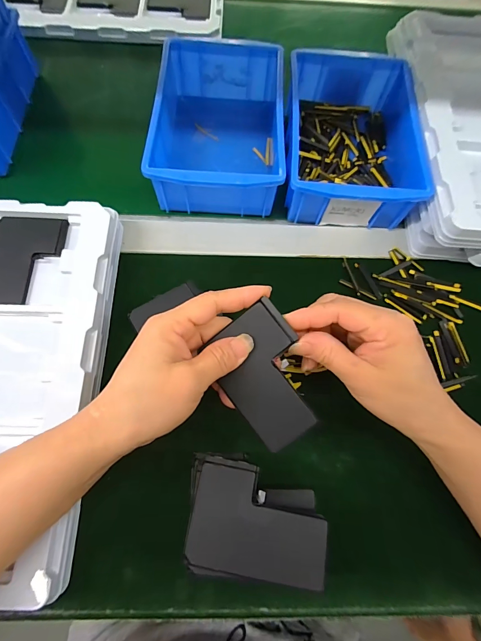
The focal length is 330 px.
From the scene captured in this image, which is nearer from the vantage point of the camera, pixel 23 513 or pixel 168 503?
pixel 23 513

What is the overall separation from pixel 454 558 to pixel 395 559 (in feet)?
0.14

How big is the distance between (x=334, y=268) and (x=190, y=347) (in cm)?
19.0

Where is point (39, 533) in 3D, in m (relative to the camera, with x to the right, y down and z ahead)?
(-0.125, 0.132, 0.206)

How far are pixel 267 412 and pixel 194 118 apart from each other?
0.36 metres

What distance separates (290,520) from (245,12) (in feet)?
2.16

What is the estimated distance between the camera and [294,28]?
0.50 m

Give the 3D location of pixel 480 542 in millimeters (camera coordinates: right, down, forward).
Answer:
(176, 163, 243)

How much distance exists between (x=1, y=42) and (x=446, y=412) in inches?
21.48

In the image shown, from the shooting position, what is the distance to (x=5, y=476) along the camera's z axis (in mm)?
182

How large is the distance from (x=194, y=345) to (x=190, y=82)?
0.36m

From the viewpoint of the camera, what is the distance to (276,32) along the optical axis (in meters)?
0.49

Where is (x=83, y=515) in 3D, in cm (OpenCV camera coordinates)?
(-12.1, 15.0, 25.7)

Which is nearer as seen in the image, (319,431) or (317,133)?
(319,431)

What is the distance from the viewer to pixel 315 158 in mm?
386

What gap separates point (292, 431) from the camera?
226mm

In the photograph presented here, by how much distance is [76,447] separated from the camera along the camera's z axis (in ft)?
0.62

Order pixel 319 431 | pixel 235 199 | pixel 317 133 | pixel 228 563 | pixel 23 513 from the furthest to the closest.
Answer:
pixel 317 133, pixel 235 199, pixel 319 431, pixel 228 563, pixel 23 513

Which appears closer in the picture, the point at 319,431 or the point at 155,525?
the point at 155,525

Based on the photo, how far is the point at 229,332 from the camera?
233 mm

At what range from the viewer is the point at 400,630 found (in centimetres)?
84.7

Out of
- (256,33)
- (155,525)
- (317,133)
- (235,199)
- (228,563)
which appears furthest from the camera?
(256,33)

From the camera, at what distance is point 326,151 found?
38.7 centimetres
